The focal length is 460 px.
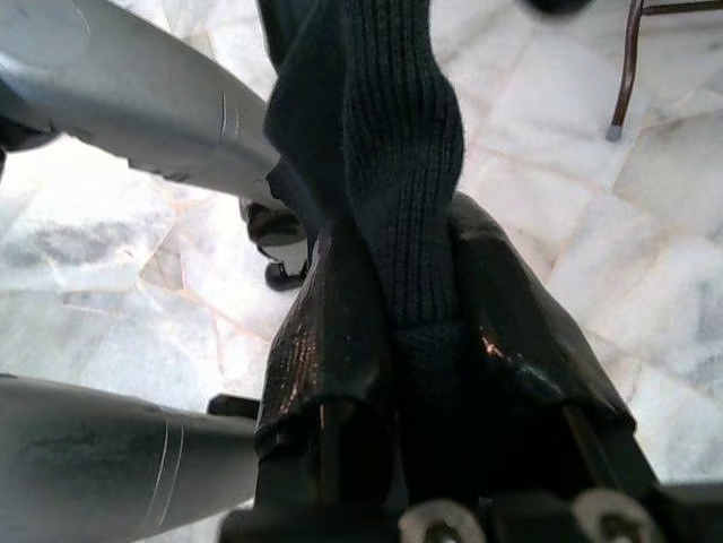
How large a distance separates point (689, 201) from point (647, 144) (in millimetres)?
135

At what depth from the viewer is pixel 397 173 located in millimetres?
63

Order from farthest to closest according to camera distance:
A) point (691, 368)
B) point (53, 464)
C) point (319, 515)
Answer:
1. point (691, 368)
2. point (53, 464)
3. point (319, 515)

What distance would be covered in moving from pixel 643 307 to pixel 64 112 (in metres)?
0.867

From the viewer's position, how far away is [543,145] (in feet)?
2.932

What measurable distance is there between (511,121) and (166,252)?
2.451 feet

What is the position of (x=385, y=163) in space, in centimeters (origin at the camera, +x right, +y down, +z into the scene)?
(0.3, -1.4, 6.4)

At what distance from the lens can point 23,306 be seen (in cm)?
90.5

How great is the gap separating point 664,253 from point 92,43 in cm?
90.6

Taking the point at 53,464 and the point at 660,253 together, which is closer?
the point at 53,464

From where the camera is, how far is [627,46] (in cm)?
81.2

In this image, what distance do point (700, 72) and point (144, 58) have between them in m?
1.068

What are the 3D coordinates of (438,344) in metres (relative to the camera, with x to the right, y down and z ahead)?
(0.010, 0.010, 0.059)

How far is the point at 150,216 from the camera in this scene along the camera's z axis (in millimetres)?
942

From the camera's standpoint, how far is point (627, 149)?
0.878m

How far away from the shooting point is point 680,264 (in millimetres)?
809

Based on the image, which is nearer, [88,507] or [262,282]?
[88,507]

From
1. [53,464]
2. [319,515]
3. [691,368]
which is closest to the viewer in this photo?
[319,515]

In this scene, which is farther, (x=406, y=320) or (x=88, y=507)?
(x=88, y=507)

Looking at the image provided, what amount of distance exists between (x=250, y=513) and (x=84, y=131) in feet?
0.891

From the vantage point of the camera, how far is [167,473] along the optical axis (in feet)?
0.904

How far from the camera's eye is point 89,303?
0.896m

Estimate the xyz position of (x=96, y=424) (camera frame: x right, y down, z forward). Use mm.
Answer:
(-148, 87, 246)
